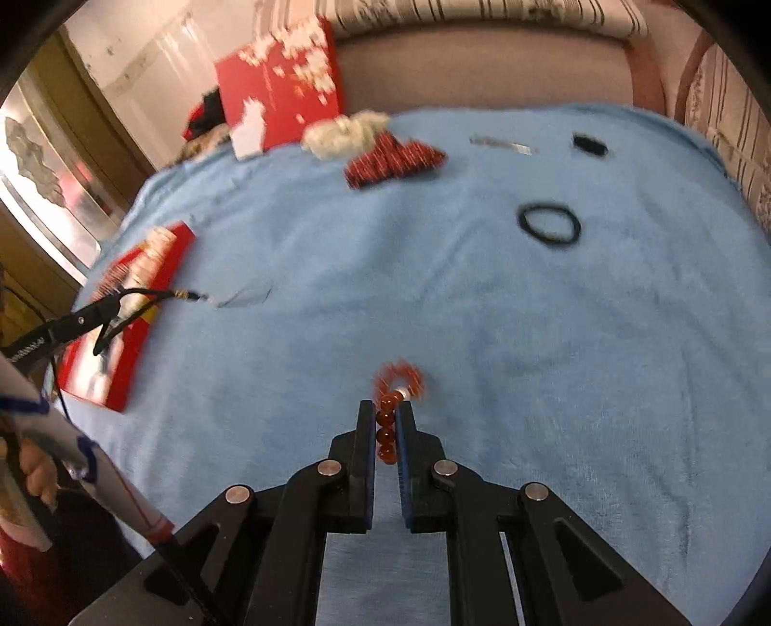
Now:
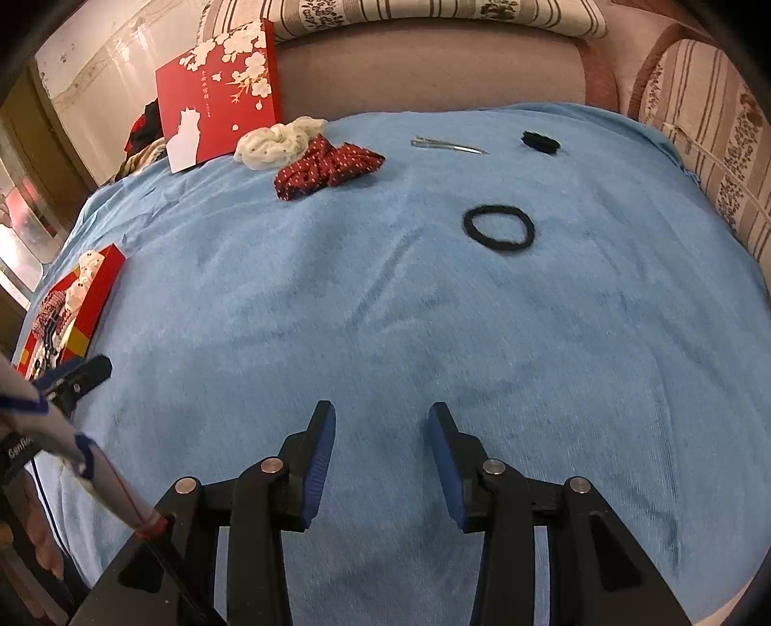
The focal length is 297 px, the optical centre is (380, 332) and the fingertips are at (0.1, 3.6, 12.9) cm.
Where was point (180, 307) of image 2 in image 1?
[254, 281]
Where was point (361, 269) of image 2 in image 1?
[426, 254]
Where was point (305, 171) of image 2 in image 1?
[374, 163]
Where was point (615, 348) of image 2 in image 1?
[646, 341]
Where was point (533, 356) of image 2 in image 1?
[574, 342]
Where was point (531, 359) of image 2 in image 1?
[572, 344]
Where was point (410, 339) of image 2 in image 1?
[468, 317]
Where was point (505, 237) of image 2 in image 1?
[554, 232]
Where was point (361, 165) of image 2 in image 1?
[425, 159]
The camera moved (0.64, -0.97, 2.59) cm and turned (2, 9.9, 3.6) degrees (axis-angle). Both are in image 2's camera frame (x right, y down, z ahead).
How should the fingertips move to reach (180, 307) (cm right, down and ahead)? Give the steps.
Match in image 1: (254, 281)
Lens distortion: too large to triangulate
Estimated depth ~ 20.8 cm
Right of the camera ~ -16.8 cm
Down from the camera ~ -2.1 cm
From the fingertips = (right, down, depth) - fingertips = (-16.8, -2.1, 20.8) - (0.1, 3.6, 12.9) = (-16.9, -5.7, 7.9) cm
Between the fingers? no
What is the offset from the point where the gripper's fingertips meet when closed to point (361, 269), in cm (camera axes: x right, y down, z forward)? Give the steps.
Match in image 1: (426, 254)
Lens distortion: small
With the camera's turn undone = (426, 254) rotated by (-2, -9.9, -3.6) degrees = (370, 265)
Disparity in x = 370 - 361 = 9 px, too small to triangulate
Estimated depth ~ 19.6 cm
Right of the camera = (x - centre x) * depth / focal length = (361 - 380) * 19.6 / 297 = -1.3 cm
Down from the camera = (y - centre y) * depth / focal length = (269 - 332) * 19.6 / 297 = -4.2 cm
From the fingertips = (right, down, depth) - fingertips = (-1.3, -4.2, 19.6) - (0.1, 3.6, 12.9) = (-1.4, -7.8, 6.7) cm
Between the fingers? no
